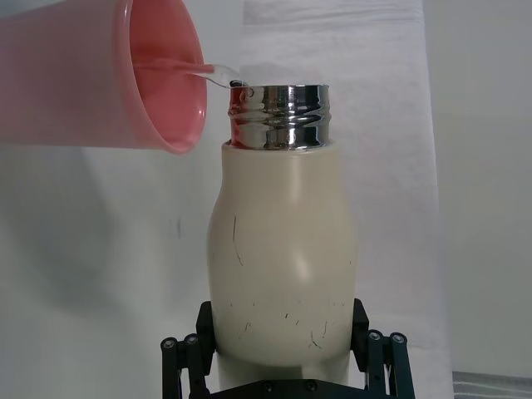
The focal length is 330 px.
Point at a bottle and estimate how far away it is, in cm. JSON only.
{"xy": [283, 243], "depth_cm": 11.9}
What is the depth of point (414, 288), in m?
0.459
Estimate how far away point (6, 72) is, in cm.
11.8
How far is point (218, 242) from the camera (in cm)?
13.0
